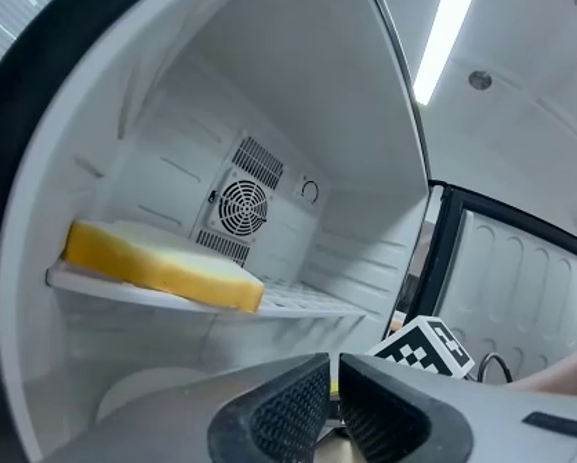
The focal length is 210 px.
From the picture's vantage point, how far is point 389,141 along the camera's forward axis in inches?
9.46

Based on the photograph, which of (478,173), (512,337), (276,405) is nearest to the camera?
(276,405)

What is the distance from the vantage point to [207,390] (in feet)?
0.217

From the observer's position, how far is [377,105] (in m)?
0.196

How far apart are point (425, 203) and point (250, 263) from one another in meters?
0.316

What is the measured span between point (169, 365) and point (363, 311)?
1.020ft

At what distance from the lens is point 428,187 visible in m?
0.304

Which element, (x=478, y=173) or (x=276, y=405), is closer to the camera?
(x=276, y=405)

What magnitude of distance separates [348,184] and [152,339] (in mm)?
410

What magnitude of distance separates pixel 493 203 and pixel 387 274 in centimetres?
22.7

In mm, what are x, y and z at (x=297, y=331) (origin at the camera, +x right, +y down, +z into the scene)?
(13, 193, 380)

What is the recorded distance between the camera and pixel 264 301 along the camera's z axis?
17.2cm

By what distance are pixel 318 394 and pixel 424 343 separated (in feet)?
0.377

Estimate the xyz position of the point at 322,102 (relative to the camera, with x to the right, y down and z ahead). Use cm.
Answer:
(3.5, -15.6, 23.0)

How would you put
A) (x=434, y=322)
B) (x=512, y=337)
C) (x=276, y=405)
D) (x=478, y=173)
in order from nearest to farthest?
1. (x=276, y=405)
2. (x=434, y=322)
3. (x=512, y=337)
4. (x=478, y=173)

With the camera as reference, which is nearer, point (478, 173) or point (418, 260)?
point (418, 260)

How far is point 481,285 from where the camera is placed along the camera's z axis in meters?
0.233

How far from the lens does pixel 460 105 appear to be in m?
1.938

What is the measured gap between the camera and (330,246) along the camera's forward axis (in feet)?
1.303

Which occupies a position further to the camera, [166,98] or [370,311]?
[370,311]

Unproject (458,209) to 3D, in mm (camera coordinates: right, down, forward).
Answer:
(273, -42, 268)

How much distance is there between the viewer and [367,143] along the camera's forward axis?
26.3 cm

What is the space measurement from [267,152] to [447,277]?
0.346 m
